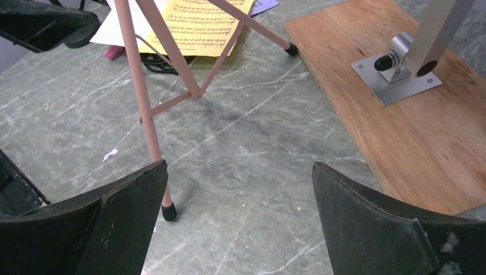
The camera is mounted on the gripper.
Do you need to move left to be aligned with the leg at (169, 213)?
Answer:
Yep.
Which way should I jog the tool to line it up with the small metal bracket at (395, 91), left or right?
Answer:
Right, judging by the image.
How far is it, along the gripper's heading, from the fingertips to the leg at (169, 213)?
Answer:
About 6.5 centimeters.
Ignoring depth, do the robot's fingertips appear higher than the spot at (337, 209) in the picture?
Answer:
Yep.
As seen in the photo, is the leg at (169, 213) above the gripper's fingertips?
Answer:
Nope.
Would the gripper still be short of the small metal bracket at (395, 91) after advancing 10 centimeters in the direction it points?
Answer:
Yep.
